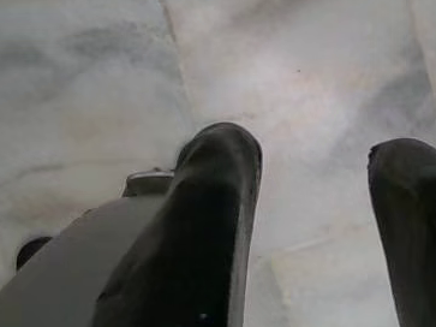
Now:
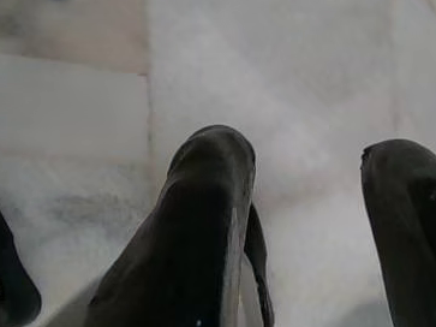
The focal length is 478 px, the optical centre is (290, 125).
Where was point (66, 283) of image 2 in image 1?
[102, 114]
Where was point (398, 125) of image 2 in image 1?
out of view
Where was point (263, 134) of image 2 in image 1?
out of view
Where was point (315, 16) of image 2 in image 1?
out of view
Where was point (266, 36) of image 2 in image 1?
out of view
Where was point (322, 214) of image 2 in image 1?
[334, 5]
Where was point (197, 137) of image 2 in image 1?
on the gripper
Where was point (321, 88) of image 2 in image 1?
out of view
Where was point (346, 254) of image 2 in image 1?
[364, 38]
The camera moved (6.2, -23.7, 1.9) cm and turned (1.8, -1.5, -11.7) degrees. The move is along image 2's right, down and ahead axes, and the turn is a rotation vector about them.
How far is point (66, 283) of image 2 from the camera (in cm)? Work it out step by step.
Same point in image 1: (102, 114)
Lens distortion: small
Without the rotation = (102, 114) rotated by (-1.8, 1.5, 11.7) degrees = (121, 93)
Parallax in y = 93 - 283 = -190 px
Pixels from centre = 93 - 125 = -32 px
Depth = (focal length · move down - pixels from centre · move ahead) / parallax = (478 · (-23.7) - (-32) · 1.9) / (-190) = (-11328.6 - (-60.8)) / (-190) = -11267.8 / (-190) = 59.3 cm
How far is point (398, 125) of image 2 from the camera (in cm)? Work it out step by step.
Same point in image 1: out of view, so can't triangulate
Depth ≈ 62.5 cm
